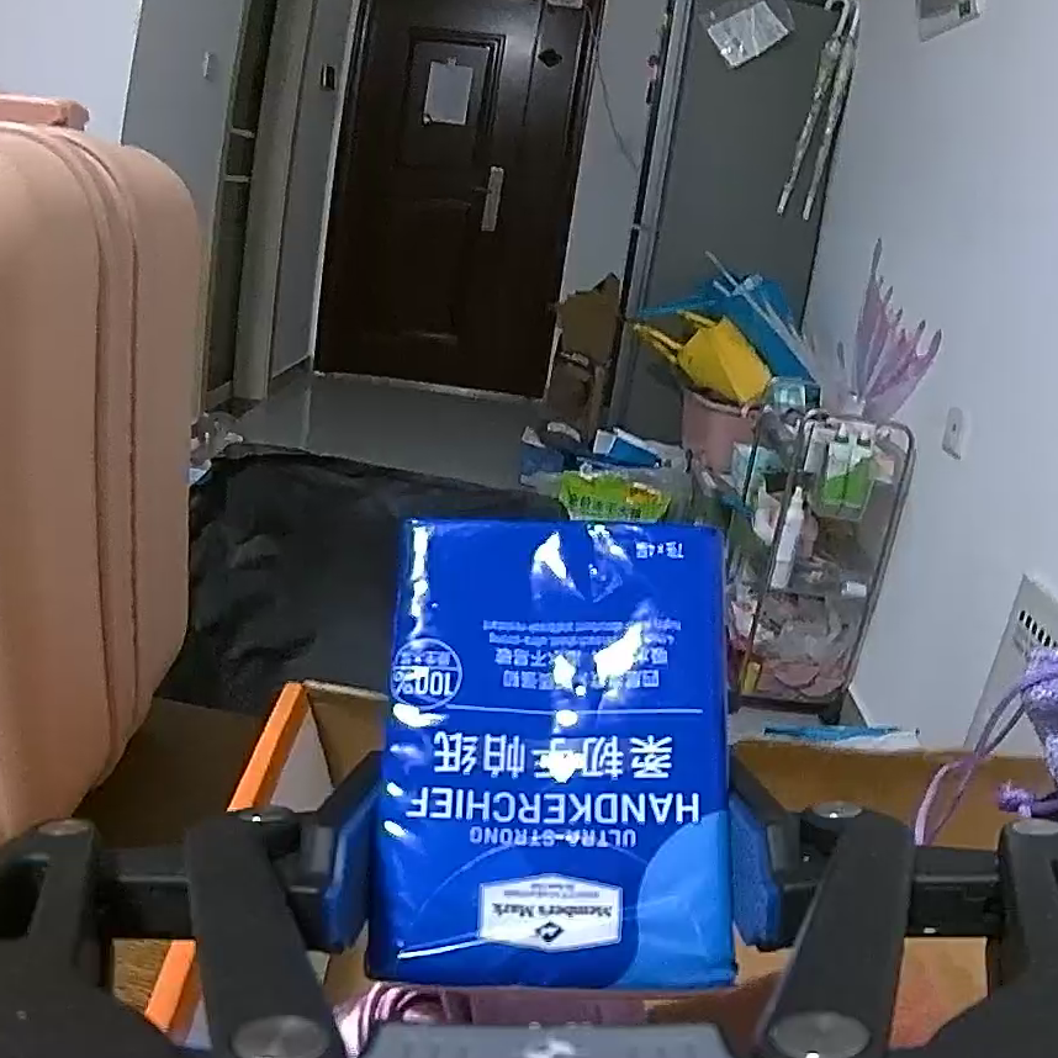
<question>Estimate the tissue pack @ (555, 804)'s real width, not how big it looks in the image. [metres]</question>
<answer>Around 0.049 m.</answer>
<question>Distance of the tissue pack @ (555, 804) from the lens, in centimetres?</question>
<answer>Around 12.5 cm.</answer>
